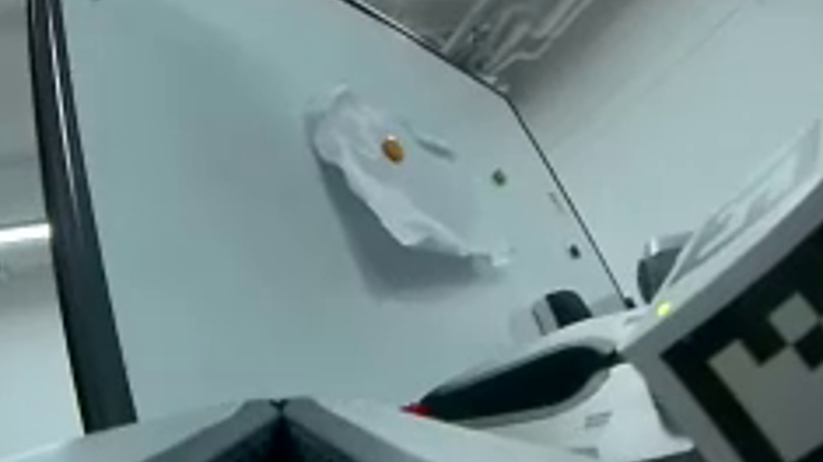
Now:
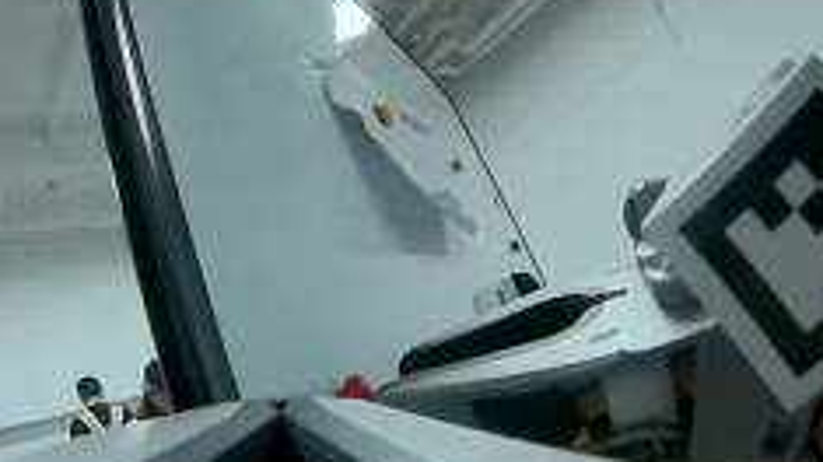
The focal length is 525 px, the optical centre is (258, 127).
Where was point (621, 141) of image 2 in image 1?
[706, 115]
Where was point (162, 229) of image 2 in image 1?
[87, 331]
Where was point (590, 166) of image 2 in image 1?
[673, 145]
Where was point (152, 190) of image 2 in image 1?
[81, 299]
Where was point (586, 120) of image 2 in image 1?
[672, 95]
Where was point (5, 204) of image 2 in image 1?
hidden
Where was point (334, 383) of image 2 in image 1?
hidden
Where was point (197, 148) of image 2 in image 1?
[136, 249]
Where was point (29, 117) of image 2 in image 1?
hidden
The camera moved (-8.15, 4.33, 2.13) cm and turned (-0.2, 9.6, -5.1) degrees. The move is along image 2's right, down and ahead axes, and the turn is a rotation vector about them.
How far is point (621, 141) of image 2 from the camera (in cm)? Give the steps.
Same point in image 1: (706, 115)
Lens distortion: too large to triangulate
Depth by eye ≈ 308.1 cm
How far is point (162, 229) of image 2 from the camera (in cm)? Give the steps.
Same point in image 1: (87, 331)
Lens distortion: too large to triangulate
Depth by eye ≈ 17.3 cm
